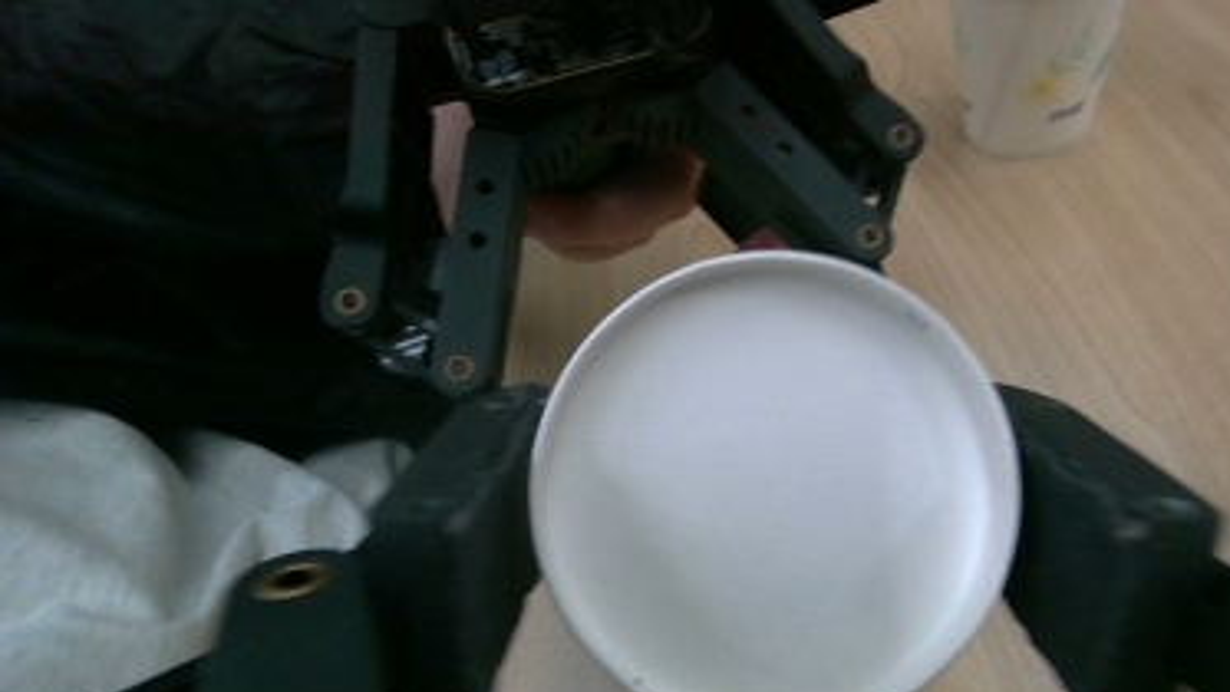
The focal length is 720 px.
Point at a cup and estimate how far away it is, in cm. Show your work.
Position in the image: (1037, 44)
Edges: (961, 79), (1103, 79)
Size in pixels = 1103 - 961 = 142 px
True size ≈ 5.4 cm
Distance from the camera = focal length · true size / size in pixels = 720 · 5.4 / 142 = 27.4 cm
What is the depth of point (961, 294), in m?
0.277
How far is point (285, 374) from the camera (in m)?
0.305
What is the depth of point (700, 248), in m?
0.333
